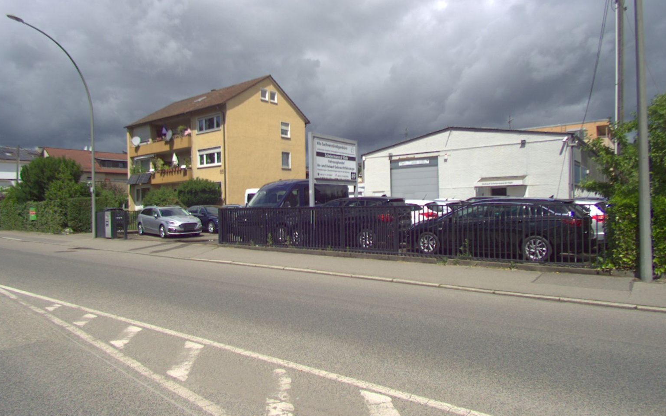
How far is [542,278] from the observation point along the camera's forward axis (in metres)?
8.64

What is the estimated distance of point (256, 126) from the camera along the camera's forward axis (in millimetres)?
35751

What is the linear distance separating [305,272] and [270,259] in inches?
92.7

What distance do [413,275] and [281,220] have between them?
570 centimetres

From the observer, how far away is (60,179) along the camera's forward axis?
2604 cm

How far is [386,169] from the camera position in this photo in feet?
114

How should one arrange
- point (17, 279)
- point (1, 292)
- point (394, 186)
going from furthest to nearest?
point (394, 186)
point (17, 279)
point (1, 292)

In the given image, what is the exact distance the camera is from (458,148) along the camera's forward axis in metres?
31.5

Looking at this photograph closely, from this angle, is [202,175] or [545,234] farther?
[202,175]

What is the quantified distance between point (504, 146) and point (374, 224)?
21.2m

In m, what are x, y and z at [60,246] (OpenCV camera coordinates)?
(-12.04, 1.68, 18.48)

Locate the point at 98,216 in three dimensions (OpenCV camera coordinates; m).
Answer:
(-11.70, 0.43, 20.89)

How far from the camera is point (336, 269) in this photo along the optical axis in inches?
407

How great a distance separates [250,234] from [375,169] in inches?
869

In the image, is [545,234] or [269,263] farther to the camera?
[269,263]

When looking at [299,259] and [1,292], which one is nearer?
[1,292]

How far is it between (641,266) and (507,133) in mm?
22764

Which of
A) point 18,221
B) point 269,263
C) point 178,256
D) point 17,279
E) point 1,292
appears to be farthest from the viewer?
point 18,221

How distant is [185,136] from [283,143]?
27.6 feet

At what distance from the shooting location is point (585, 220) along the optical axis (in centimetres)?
982

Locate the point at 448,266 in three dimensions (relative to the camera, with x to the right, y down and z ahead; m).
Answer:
(2.68, 1.32, 10.26)

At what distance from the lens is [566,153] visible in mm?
27590

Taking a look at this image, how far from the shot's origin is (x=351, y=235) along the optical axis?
481 inches
